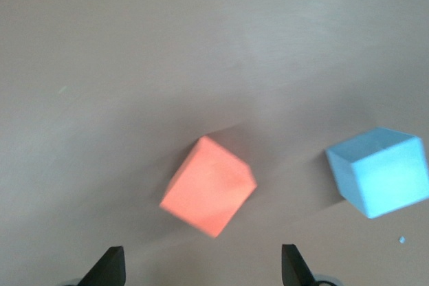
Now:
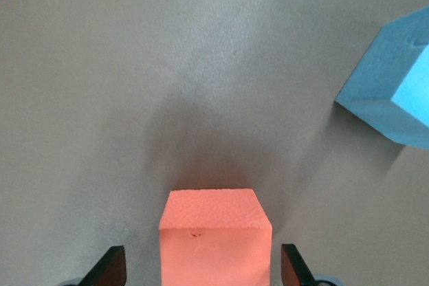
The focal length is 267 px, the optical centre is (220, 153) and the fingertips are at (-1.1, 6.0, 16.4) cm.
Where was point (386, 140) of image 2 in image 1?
[336, 190]
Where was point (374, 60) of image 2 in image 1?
[359, 140]
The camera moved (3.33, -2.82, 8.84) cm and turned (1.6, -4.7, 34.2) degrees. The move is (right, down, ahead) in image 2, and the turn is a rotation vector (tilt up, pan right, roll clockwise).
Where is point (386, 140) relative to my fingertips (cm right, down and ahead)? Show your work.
Same point in image 1: (336, 190)
Lens distortion: small
With the camera's turn undone = (336, 190) rotated by (-1.6, 4.7, -34.2) degrees = (365, 118)
Disparity in y = 118 - 140 = -22 px
Pixels from centre = 118 - 153 = -35 px
Depth = (focal length × move down - pixels from centre × move ahead) / disparity = (267 × (-2.82) - (-35) × 8.84) / (-22) = (-752.94 - (-309.4)) / (-22) = -443.54 / (-22) = 20.2 cm
Right of the camera = (x - centre x) × depth / focal length = (386 - 220) × 20.2 / 267 = 12.6 cm
Down from the camera = (y - centre y) × depth / focal length = (140 - 153) × 20.2 / 267 = -1.0 cm
Offset = (right, down, depth) - fingertips = (12.6, -1.0, 20.2) - (-1.1, 6.0, 16.4) = (13.7, -7.0, 3.8) cm
Between the fingers? no
